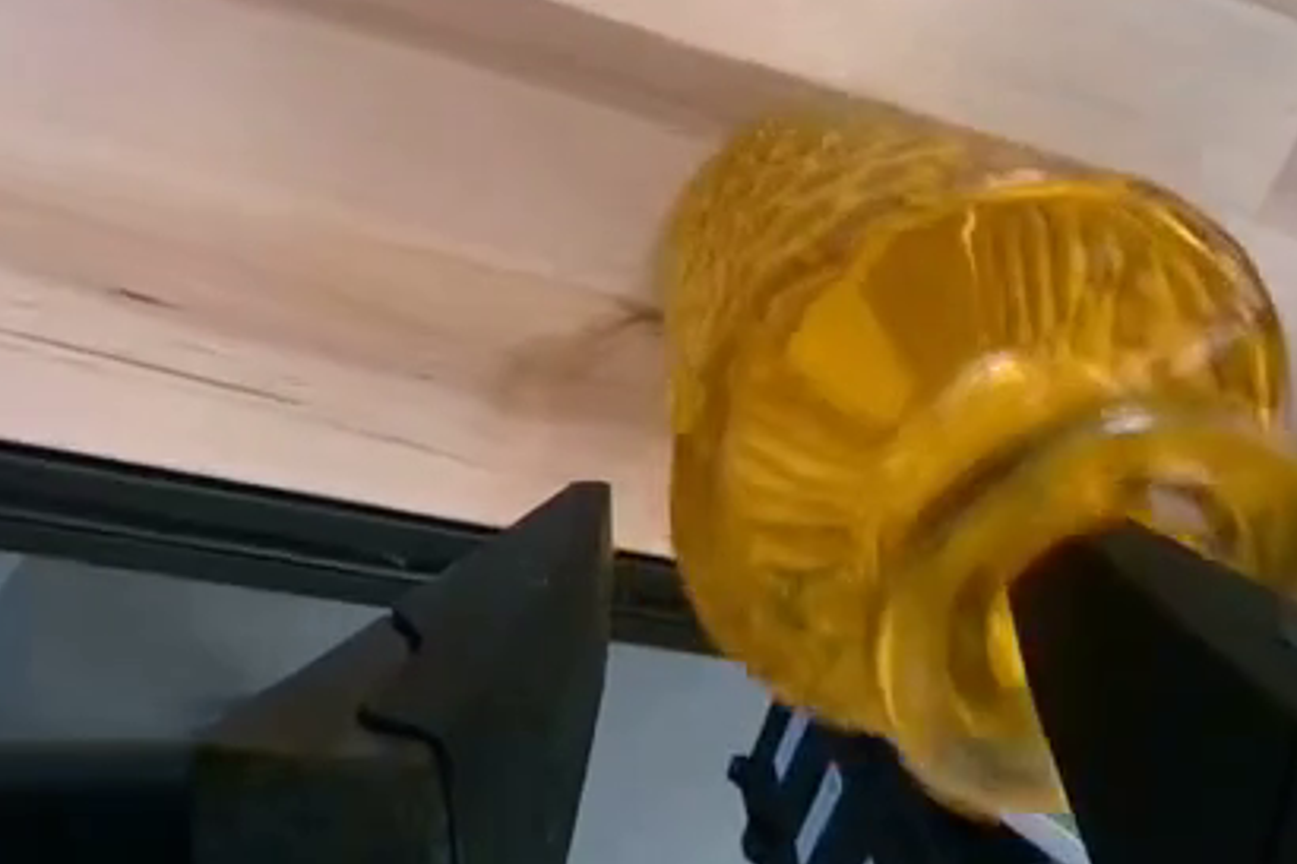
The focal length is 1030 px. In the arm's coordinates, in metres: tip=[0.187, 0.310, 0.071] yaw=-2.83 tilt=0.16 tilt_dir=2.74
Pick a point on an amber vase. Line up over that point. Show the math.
Amber vase: at (953, 460)
Going straight down, the gripper lands at: (816, 519)
Error right in the picture ≈ 0.008 m
Error up in the picture ≈ 0.015 m
Picture right, in the arm's axes = (cos(yaw), sin(yaw)) = (cos(-2.83), sin(-2.83)) = (-0.952, -0.307)
Picture up, in the arm's axes = (-sin(yaw), cos(yaw)) = (0.307, -0.952)
Move = error right × picture right + error up × picture up = 0.008 × (-0.952, -0.307) + 0.015 × (0.307, -0.952) = (-0.003, -0.017) m
Target = tip + move = (0.187, 0.310) + (-0.003, -0.017) = (0.184, 0.293) m
Length of the move = √((-0.003)² + (-0.017)²) = 0.017 m
Already lined up (within 0.02 m)? 0.017 < 0.02, so yes
